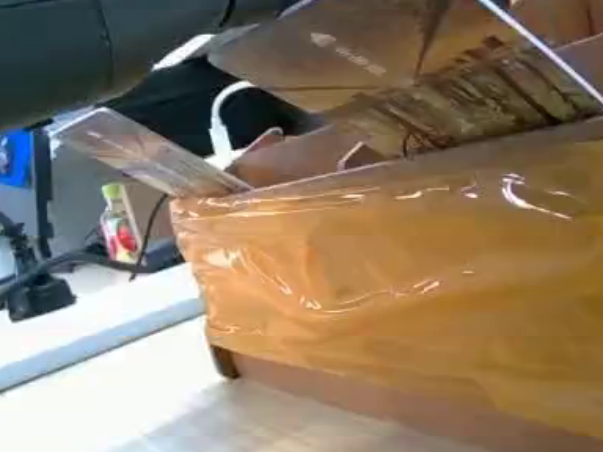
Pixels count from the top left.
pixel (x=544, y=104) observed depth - 115 mm
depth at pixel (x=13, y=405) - 303 mm
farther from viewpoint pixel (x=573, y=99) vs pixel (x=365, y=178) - Pixel (x=365, y=178)
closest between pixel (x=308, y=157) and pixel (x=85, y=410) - Pixel (x=308, y=157)
